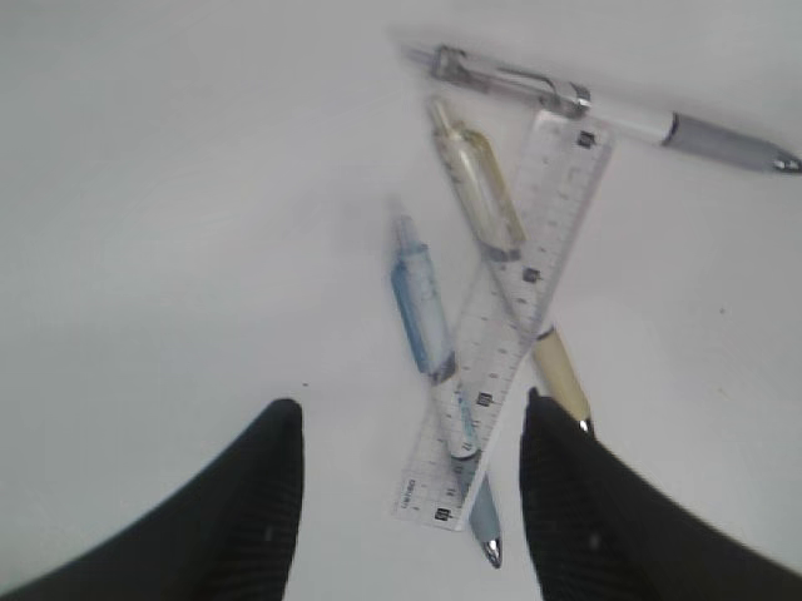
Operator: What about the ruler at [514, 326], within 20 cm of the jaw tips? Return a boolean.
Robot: true
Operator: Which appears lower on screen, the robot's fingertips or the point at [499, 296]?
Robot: the robot's fingertips
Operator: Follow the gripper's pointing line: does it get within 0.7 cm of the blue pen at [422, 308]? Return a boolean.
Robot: false
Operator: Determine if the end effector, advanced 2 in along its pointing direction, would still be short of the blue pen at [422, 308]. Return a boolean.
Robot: true
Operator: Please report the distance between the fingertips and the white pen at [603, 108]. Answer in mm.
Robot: 143 mm
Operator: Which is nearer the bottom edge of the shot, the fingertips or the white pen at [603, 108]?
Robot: the fingertips
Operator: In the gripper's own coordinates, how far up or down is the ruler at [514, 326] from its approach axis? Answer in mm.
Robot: down by 26 mm
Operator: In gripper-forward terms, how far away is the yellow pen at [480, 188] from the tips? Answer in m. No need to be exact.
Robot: 0.11 m
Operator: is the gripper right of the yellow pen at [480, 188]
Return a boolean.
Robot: false
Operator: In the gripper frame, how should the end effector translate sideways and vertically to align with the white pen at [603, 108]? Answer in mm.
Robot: right by 65 mm; up by 52 mm
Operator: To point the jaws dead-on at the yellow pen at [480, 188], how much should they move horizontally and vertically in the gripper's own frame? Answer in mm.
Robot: right by 24 mm; up by 26 mm
